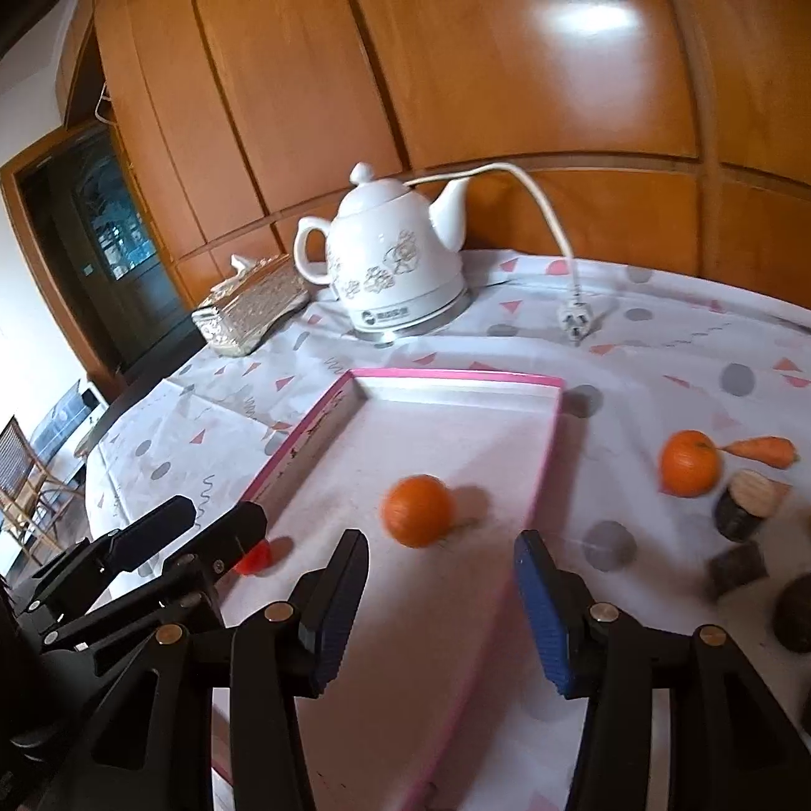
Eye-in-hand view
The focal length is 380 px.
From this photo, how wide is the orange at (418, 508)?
approximately 0.039 m
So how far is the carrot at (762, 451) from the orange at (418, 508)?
approximately 0.229 m
